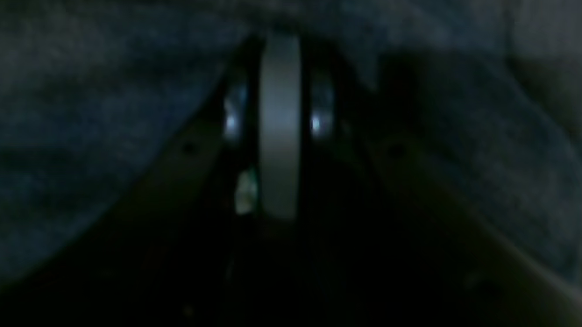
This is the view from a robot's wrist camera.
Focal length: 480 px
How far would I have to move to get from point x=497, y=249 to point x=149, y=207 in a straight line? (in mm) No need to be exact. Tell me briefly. Around 49 mm.
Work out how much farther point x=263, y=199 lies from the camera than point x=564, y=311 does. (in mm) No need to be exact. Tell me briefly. Point x=263, y=199 is 42 mm farther back.
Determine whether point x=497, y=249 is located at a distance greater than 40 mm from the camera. yep
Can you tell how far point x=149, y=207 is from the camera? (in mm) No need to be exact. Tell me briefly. Around 72 mm.
